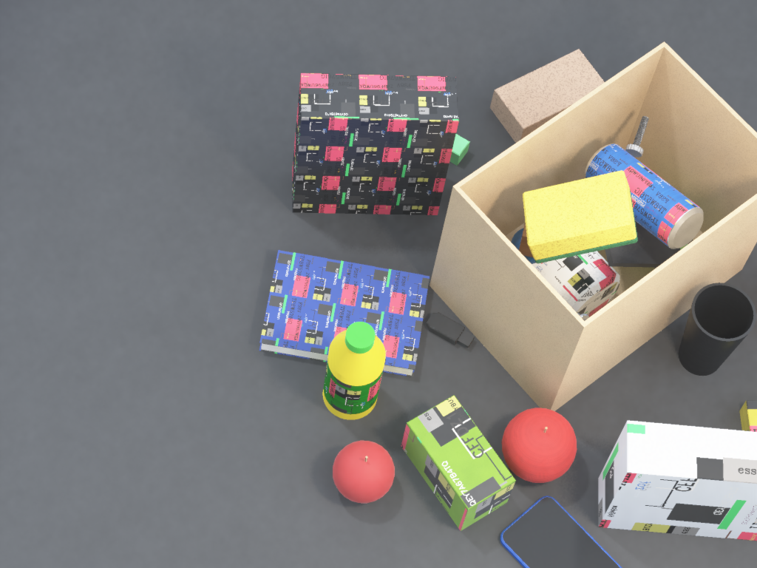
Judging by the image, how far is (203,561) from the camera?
1.981 metres

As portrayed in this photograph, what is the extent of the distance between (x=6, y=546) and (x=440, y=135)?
24.45 inches

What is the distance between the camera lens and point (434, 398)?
2088 millimetres

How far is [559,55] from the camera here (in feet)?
7.578

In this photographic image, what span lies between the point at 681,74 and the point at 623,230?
21.5 centimetres

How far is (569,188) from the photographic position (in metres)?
1.992

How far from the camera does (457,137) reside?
2.216m

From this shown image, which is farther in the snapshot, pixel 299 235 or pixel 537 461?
pixel 299 235

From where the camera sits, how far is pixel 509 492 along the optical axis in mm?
2010

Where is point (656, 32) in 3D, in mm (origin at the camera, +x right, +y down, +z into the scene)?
(337, -306, 2338)

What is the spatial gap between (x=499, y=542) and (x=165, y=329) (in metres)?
0.429

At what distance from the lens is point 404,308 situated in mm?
2112

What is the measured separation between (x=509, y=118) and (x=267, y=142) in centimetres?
28.2

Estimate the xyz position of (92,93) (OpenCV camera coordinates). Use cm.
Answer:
(-33.1, -22.0, 223.0)

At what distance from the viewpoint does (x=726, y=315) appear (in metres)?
2.097

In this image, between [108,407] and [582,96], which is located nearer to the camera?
[108,407]

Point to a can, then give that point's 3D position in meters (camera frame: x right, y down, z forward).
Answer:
(650, 197), at (0.289, -0.091, 2.039)
